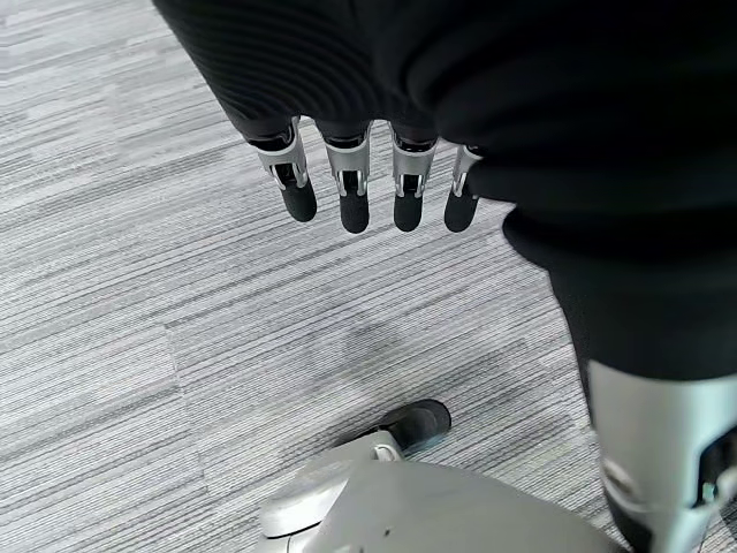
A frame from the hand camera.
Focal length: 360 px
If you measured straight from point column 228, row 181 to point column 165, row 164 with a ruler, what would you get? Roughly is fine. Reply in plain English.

Approximately 11 cm.

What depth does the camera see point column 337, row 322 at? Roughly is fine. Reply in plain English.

53 cm.

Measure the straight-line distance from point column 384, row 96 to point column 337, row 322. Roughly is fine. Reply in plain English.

The distance is about 47 cm.

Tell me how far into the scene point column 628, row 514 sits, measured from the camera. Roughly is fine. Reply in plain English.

Its depth is about 9 cm.

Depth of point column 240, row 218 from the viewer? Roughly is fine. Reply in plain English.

Its depth is about 56 cm.

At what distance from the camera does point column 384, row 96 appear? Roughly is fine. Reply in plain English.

Around 7 cm.

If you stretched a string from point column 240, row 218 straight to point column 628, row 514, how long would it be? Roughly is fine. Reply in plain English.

It comes to 58 cm.

